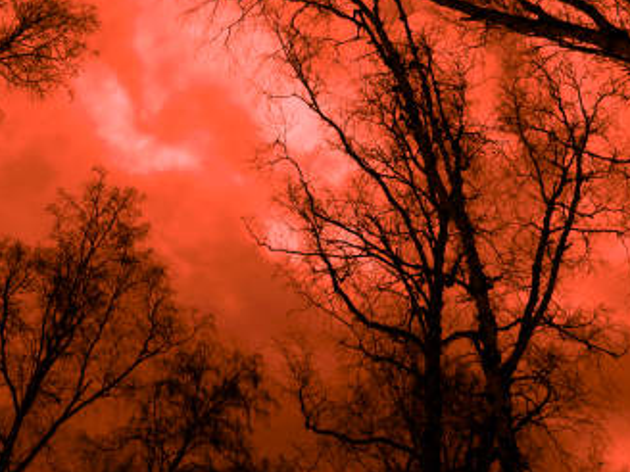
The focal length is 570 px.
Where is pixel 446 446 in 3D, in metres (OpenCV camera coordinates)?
(1.77, 2.89, 8.13)

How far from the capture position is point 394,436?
9202 mm

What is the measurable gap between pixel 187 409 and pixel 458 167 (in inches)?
429

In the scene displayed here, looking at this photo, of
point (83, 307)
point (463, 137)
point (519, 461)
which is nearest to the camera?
point (519, 461)

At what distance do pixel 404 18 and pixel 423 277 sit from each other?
2.23 m

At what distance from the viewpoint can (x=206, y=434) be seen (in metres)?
13.6

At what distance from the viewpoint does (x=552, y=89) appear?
652 centimetres

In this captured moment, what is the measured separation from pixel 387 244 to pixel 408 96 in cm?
132

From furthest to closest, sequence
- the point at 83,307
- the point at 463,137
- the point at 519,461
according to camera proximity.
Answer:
the point at 83,307, the point at 463,137, the point at 519,461

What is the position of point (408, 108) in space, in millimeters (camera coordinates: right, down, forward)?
(804, -1134, 5160)

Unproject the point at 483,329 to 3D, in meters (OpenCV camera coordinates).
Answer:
(1.38, 0.78, 4.97)

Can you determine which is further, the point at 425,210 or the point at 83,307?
the point at 83,307

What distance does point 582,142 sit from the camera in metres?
6.12

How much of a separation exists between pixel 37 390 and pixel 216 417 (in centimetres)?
441

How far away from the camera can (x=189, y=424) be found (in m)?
13.7

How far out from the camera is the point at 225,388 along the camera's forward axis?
13.8m

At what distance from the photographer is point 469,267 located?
509cm

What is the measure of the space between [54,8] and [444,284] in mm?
6078

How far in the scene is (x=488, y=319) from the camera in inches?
197

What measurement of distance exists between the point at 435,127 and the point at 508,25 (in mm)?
990

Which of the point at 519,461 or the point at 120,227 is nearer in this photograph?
the point at 519,461

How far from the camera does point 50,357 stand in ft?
36.4

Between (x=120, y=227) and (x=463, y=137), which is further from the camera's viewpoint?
(x=120, y=227)
